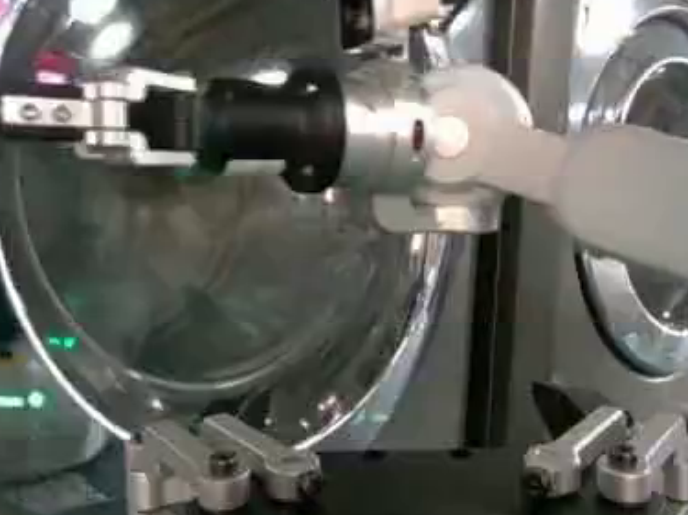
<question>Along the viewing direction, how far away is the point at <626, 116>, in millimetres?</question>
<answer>approximately 858 millimetres</answer>
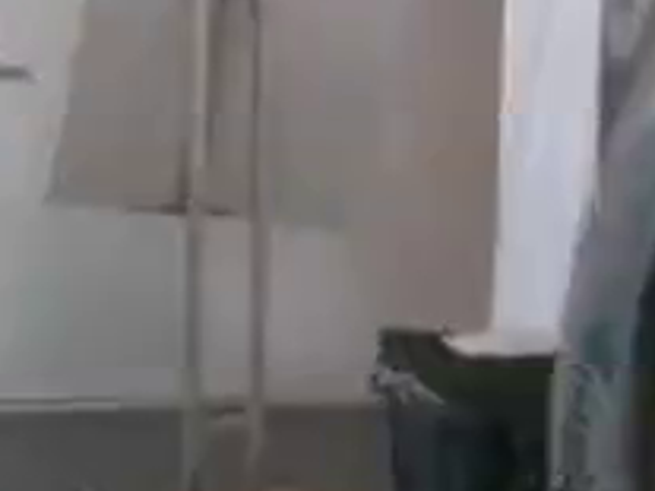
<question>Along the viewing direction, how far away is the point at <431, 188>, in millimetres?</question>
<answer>approximately 3243 millimetres</answer>
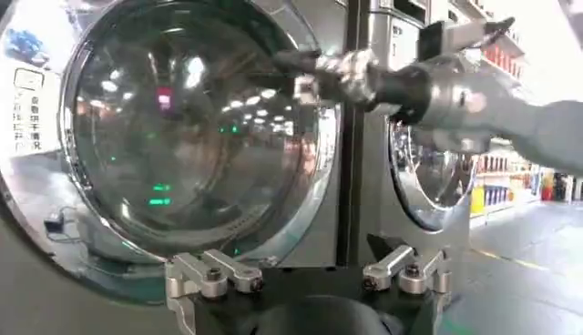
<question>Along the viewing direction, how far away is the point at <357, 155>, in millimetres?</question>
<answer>approximately 759 millimetres</answer>
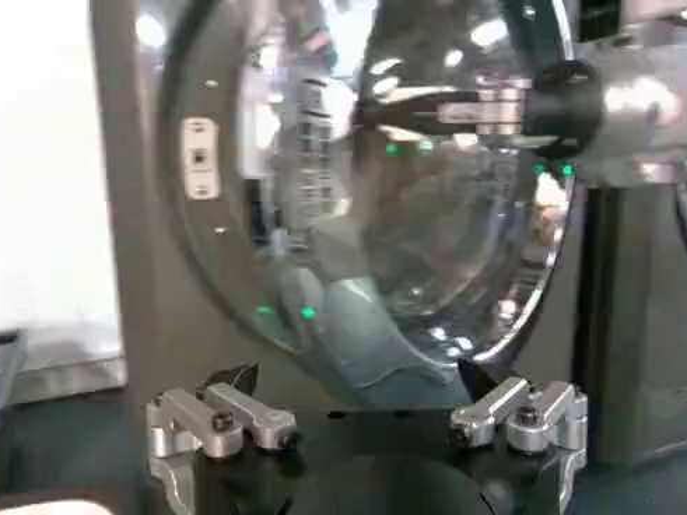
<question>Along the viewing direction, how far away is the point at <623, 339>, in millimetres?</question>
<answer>approximately 775 millimetres</answer>
